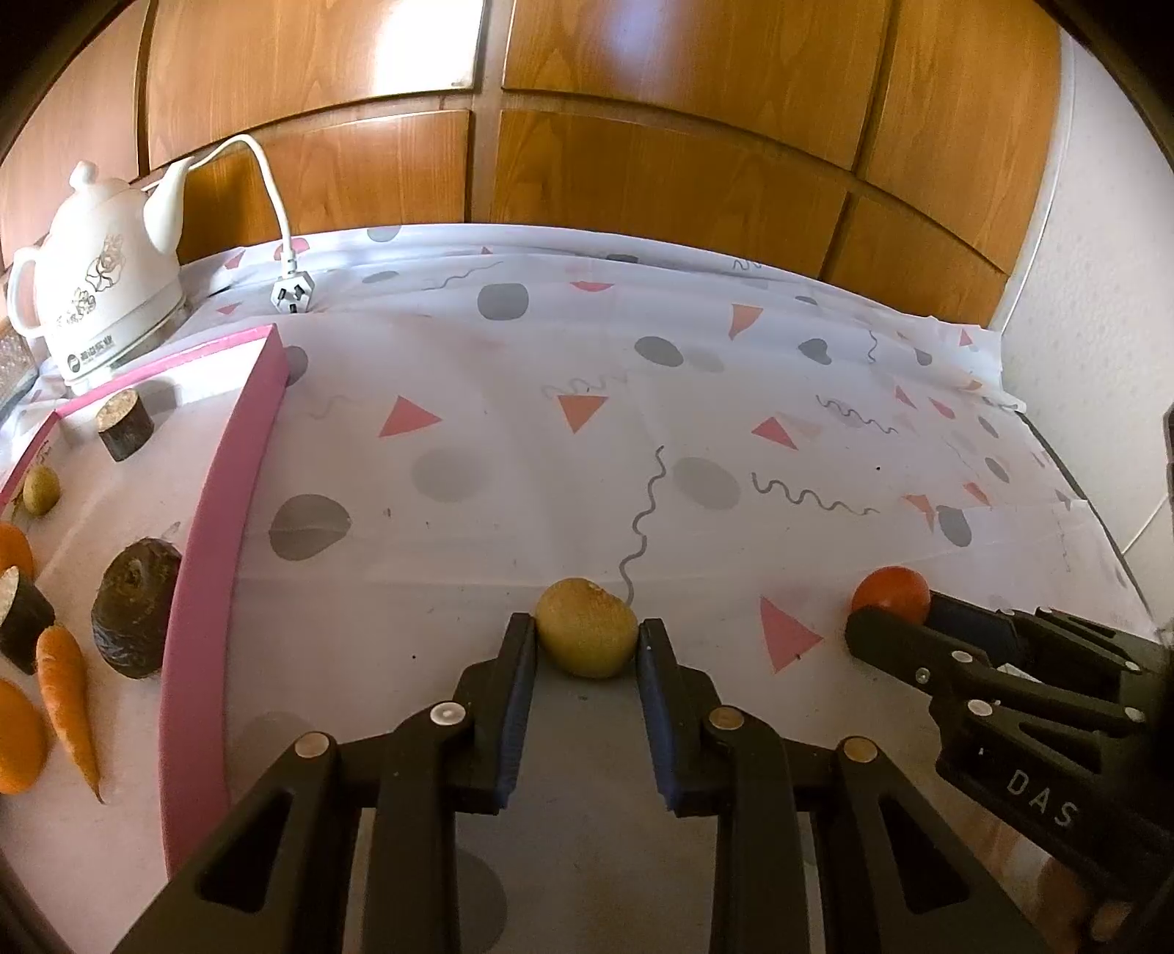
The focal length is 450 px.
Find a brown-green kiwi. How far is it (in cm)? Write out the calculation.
Position in the image: (586, 635)
Endpoints: (538, 601), (632, 661)
Apparent size = √((632 - 538)² + (661 - 601)²) = 112 px
True size ≈ 2.9 cm
Distance = focal length · true size / apparent size = 450 · 2.9 / 112 = 11.7 cm
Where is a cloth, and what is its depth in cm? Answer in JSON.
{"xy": [550, 455], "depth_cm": 17.9}
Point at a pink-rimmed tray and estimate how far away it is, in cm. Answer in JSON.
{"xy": [213, 543], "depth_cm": 9.6}
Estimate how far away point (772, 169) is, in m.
0.325
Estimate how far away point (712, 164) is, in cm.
32.3
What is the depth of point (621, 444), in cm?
19.3
